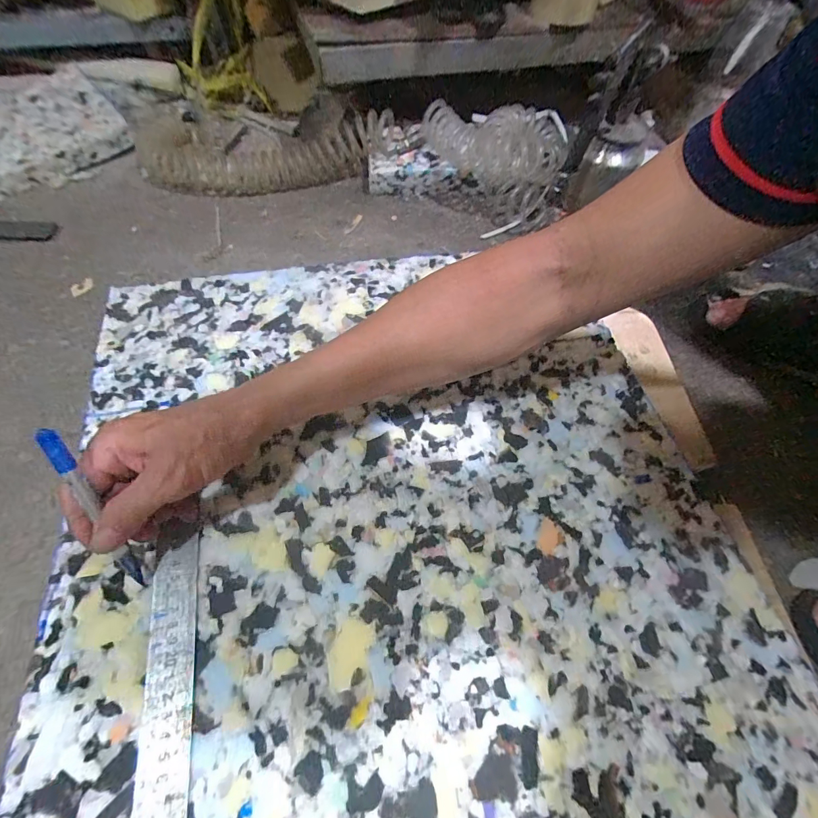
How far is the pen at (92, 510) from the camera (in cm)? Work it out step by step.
Edges: (41, 428), (142, 585)
Real size across the line of sight: about 12.0 cm
Apparent size = sqrt((142 - 41)^2 + (585 - 428)^2) = 187 px
Focal length: about 390 px
Distance from the camera = focal length * real size / apparent size = 390 * 12.0 / 187 = 25.0 cm
